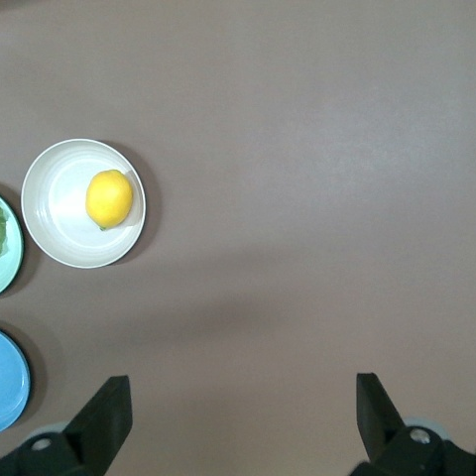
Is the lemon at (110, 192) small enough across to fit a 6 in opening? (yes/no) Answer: Yes.
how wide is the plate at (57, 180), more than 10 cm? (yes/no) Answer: Yes.
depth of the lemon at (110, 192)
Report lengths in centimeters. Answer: 54.4 cm.
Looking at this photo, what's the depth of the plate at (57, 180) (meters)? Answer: 0.603 m.
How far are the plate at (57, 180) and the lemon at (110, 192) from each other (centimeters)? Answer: 12.8 cm.
